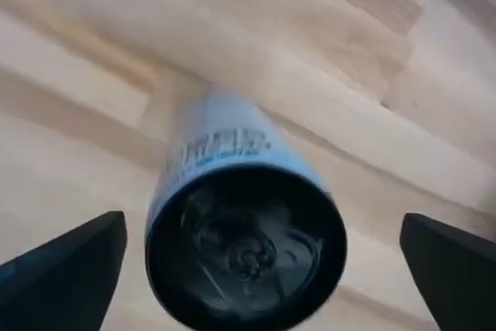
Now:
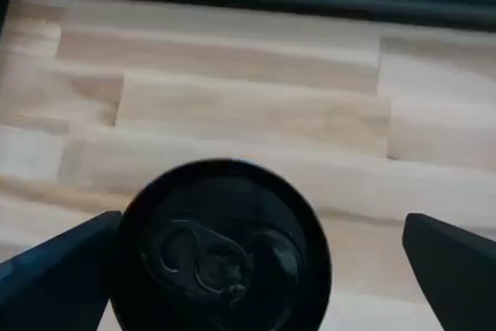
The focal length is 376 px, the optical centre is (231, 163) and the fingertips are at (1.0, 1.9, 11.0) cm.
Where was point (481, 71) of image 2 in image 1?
out of view
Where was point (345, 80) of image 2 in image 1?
[384, 7]
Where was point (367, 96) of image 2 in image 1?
[395, 34]
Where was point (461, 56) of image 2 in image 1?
out of view
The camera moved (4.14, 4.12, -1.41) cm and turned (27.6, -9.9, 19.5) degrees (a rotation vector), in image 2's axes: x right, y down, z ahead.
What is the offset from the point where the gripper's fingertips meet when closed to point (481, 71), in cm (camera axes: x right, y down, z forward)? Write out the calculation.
Same point in image 1: out of view, so can't triangulate
Depth ≈ 25.9 cm
Right of the camera ≈ 17.5 cm
Down from the camera ≈ -6.5 cm
Offset = (right, down, depth) - fingertips = (17.5, -6.5, 25.9) - (1.0, 1.9, 11.0) = (16.5, -8.4, 14.9) cm
Would closing now pinch that exact spot? no
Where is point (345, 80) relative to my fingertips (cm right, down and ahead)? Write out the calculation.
Same point in image 1: (384, 7)
Lens distortion: small
Corrected for the turn = (384, 7) rotated by (-27.6, 9.9, -19.5) degrees = (413, 138)
Parallax in x = 413 - 345 = 68 px
Pixels from centre = 413 - 231 = 182 px
Depth = (focal length × move right - pixels from centre × move ahead) / parallax = (376 × 4.14 - 182 × (-1.41)) / 68 = (1556.64 - (-256.62)) / 68 = 1813.26 / 68 = 26.7 cm
Right of the camera = (x - centre x) × depth / focal length = (345 - 231) × 26.7 / 376 = 8.1 cm
Down from the camera = (y - centre y) × depth / focal length = (80 - 163) × 26.7 / 376 = -5.9 cm
Offset = (right, down, depth) - fingertips = (8.1, -5.9, 26.7) - (1.0, 1.9, 11.0) = (7.1, -7.8, 15.7) cm
Would closing now pinch that exact spot? no
